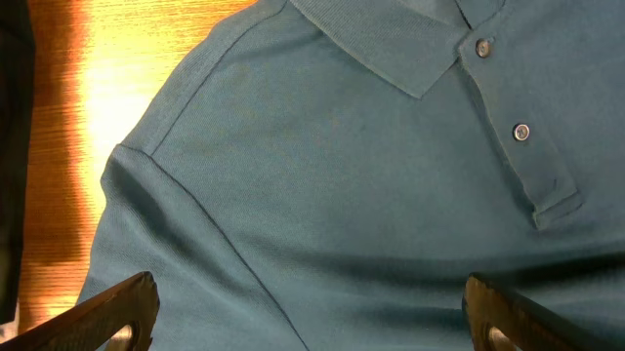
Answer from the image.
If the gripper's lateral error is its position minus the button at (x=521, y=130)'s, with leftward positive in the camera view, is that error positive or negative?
positive

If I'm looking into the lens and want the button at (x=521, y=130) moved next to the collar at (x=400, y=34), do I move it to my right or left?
right

